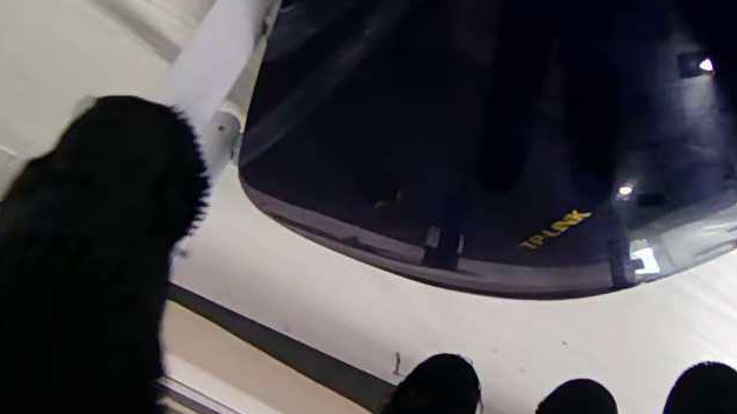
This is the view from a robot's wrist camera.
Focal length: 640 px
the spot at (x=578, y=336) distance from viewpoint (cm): 30.2
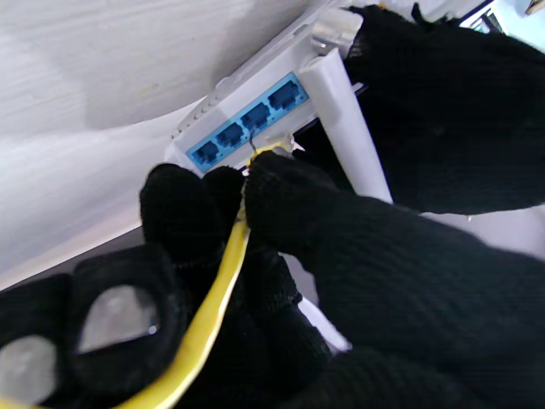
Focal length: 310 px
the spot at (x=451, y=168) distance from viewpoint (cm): 13.2
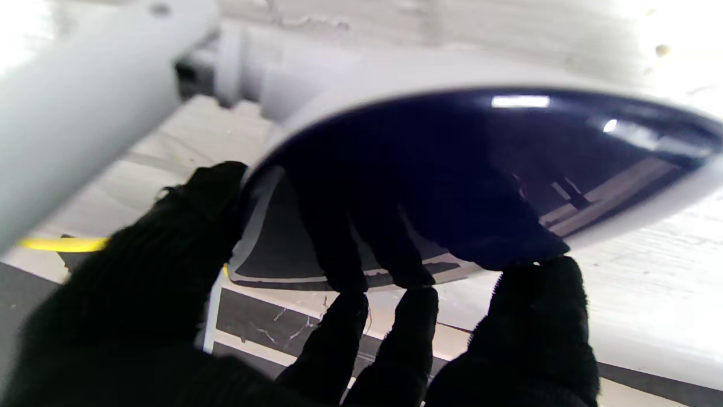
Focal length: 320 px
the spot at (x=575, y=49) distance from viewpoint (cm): 8.1
